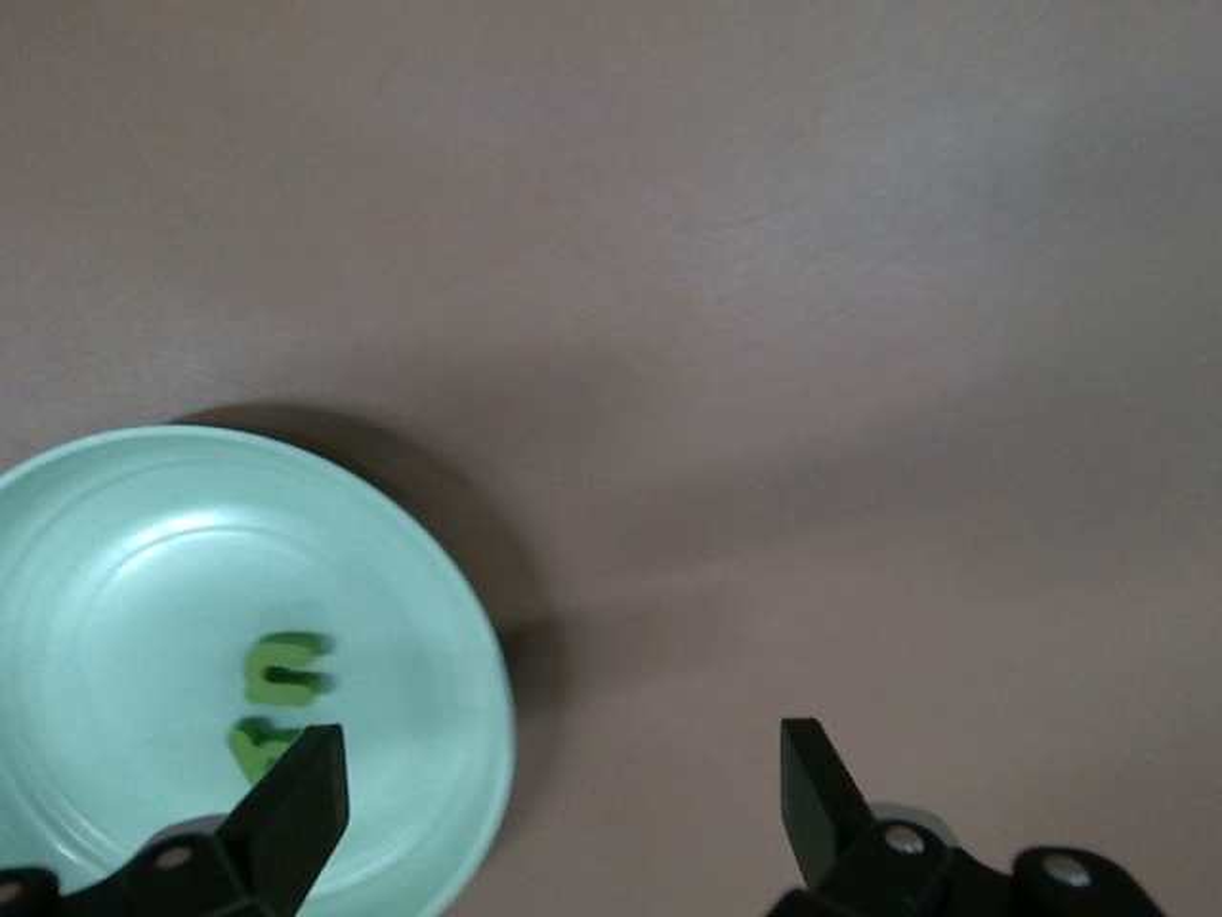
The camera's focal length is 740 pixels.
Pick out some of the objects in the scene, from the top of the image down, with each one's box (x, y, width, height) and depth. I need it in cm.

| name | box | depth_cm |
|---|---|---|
| mint green plate | [0, 426, 514, 491] | 25.1 |
| green foam letter | [244, 632, 81, 75] | 25.6 |
| green foam letter | [227, 718, 75, 67] | 25.6 |

